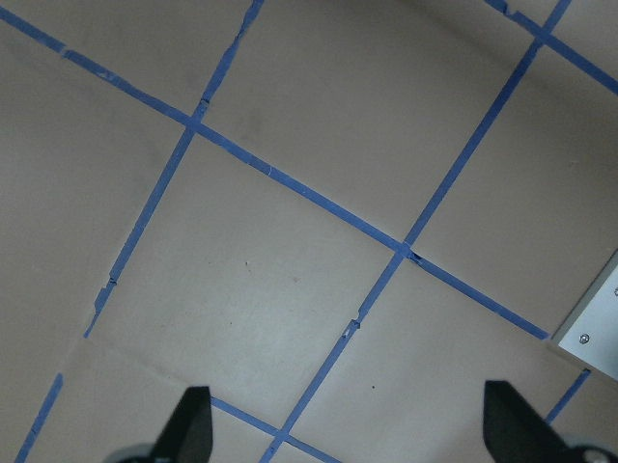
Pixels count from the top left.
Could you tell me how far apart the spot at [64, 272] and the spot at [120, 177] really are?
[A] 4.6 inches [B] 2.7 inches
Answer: [A]
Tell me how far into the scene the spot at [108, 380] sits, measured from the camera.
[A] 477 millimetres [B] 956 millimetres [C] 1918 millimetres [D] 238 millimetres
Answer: [A]
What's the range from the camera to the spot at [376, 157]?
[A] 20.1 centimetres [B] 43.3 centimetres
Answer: [B]
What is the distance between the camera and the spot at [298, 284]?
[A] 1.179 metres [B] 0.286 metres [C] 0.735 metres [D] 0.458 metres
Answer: [D]
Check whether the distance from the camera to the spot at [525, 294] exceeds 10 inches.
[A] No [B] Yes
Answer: [B]
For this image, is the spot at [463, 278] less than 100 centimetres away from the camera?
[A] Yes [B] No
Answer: [A]
